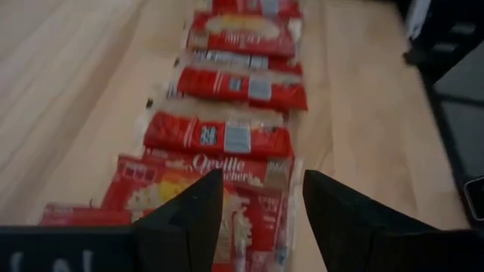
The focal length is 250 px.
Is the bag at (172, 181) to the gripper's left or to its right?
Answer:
left
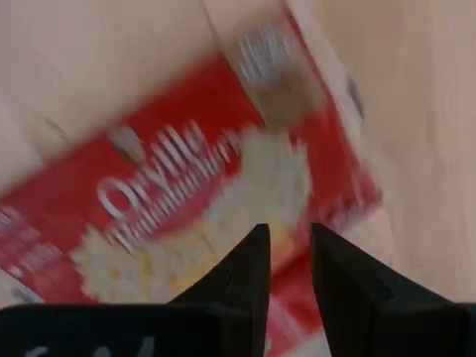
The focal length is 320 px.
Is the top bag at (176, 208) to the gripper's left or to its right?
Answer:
left
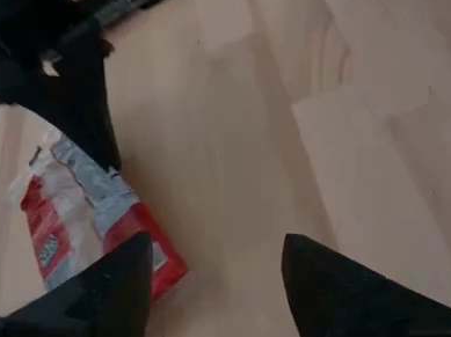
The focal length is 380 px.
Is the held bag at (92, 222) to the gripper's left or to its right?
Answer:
left
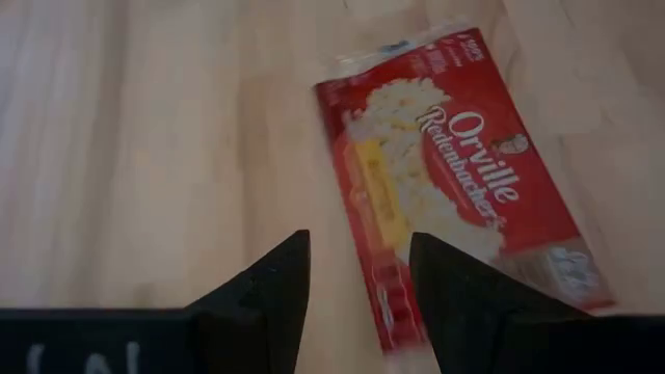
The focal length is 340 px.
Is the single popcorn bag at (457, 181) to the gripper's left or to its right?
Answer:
right
